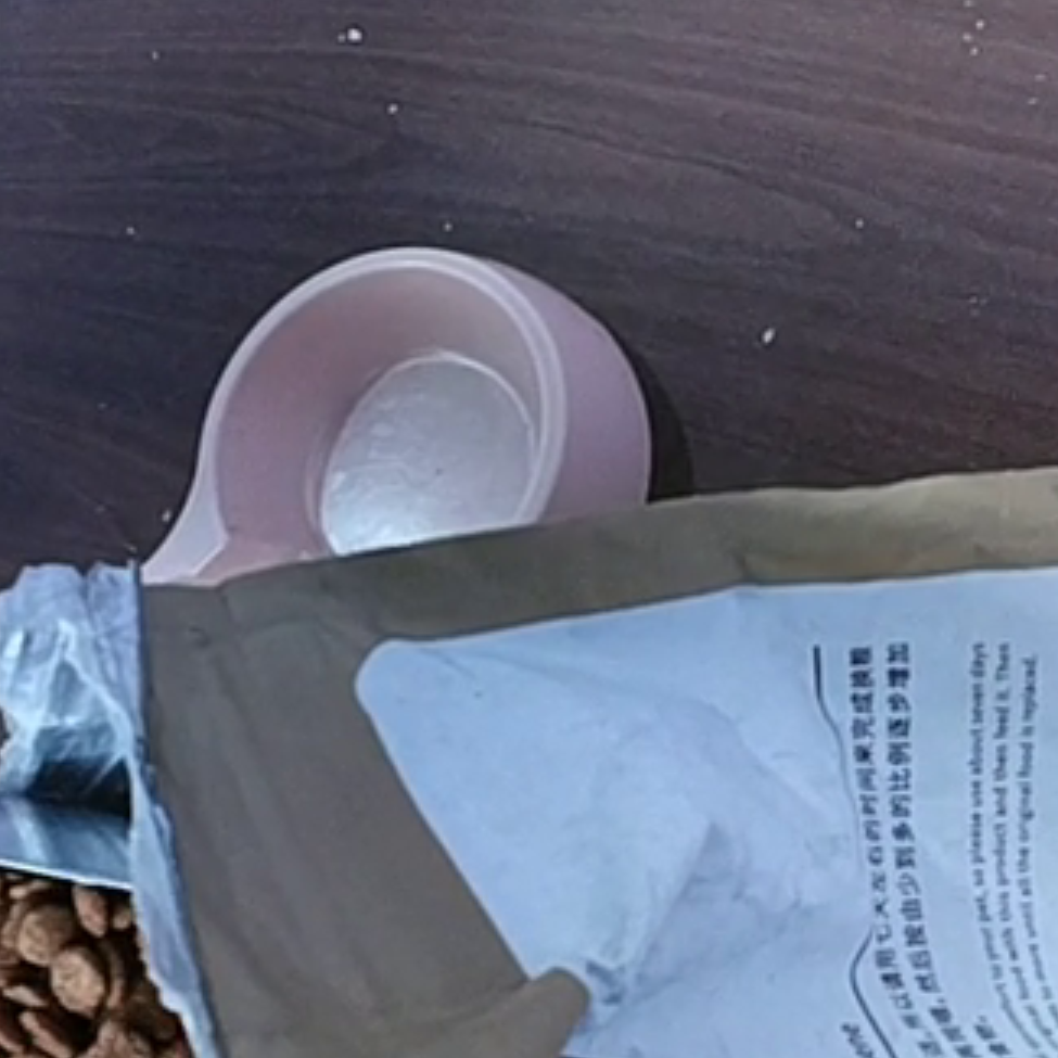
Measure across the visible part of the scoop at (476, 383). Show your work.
Physical size ≈ 15.0 cm
Edges: (204, 432), (624, 357)
Apparent size = sqrt((624 - 204)^2 + (432 - 357)^2) = 427 px
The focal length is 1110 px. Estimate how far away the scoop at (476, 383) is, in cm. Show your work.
Depth = focal length * physical size / apparent size = 1110 * 15.0 / 427 = 39.0 cm
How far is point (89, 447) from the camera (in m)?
0.484
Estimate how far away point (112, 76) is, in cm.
55.4
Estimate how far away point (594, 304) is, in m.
0.398
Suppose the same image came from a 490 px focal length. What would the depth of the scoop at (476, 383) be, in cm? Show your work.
Depth = focal length * physical size / apparent size = 490 * 15.0 / 427 = 17.2 cm
